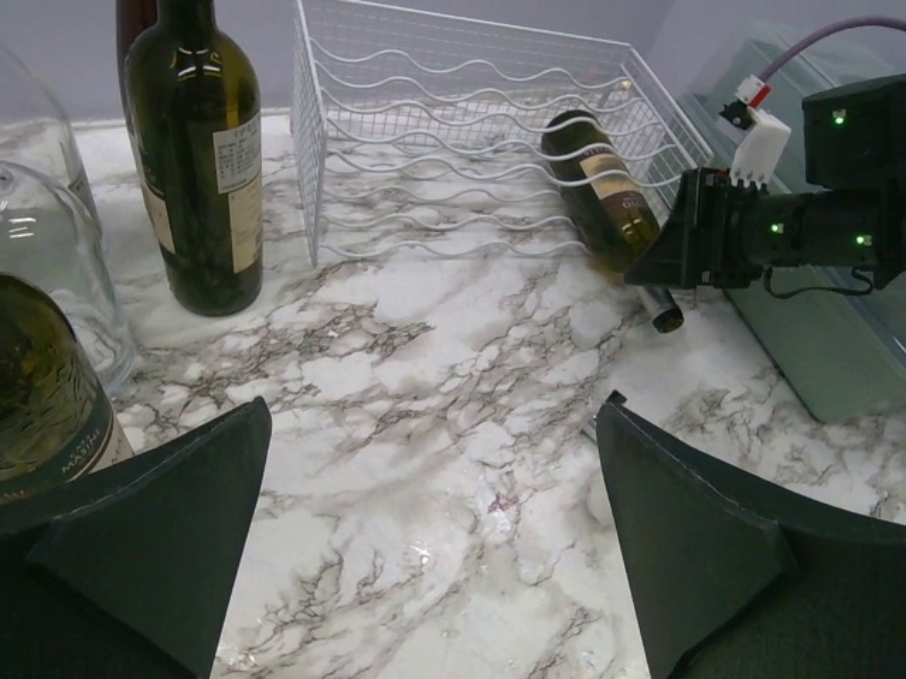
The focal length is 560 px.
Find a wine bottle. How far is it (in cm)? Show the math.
Pixel: (193, 95)
Edge pixels: (141, 162), (261, 152)
Apparent size = sqrt((261 - 141)^2 + (162 - 152)^2) = 120 px
Real size: about 7.2 cm
Depth = focal length * real size / apparent size = 560 * 7.2 / 120 = 33.6 cm
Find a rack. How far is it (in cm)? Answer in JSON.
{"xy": [422, 109], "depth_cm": 70.3}
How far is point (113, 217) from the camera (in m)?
0.487
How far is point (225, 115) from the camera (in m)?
0.324
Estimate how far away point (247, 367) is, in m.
0.437
